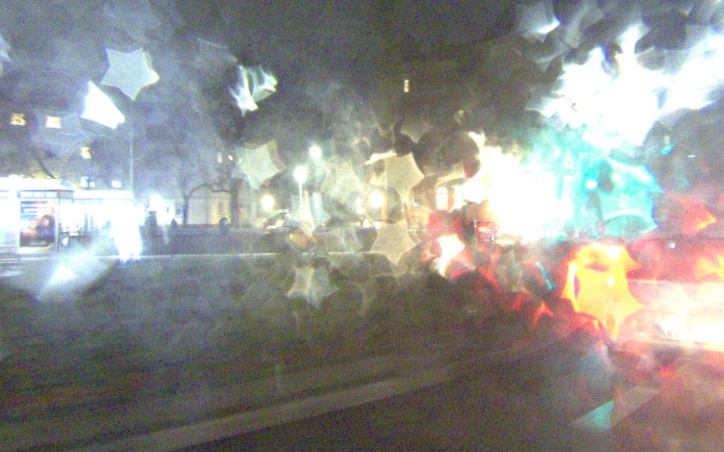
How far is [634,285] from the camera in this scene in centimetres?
468

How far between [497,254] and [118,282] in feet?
20.7

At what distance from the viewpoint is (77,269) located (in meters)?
7.36

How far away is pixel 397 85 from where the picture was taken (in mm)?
8658

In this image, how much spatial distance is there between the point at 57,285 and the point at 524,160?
4260 cm

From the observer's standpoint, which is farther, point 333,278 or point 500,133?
point 500,133

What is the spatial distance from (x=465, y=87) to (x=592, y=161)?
7.08 meters

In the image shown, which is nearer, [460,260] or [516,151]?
[460,260]

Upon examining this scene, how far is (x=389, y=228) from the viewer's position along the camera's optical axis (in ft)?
28.2

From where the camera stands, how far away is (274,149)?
139 feet

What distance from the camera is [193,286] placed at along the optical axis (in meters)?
6.92

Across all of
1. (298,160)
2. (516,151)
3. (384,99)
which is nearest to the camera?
(384,99)

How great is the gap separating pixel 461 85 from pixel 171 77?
5.01 m

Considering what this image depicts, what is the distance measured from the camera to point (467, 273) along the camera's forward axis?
309 inches

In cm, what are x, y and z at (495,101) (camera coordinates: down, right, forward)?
(-1089, 1205, 4598)

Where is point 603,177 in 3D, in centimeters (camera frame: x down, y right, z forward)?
(-131, 675, 1434)

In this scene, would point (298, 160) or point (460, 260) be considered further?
point (298, 160)

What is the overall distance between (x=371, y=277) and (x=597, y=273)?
4.28 m

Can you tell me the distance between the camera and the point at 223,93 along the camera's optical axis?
6.20 m

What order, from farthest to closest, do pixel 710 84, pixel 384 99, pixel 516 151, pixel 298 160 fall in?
pixel 710 84 > pixel 516 151 > pixel 298 160 > pixel 384 99

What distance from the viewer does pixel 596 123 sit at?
14265 millimetres

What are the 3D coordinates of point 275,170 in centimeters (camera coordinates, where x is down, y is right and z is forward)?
(-461, -751, 4389)

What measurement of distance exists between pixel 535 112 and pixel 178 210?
3932 centimetres
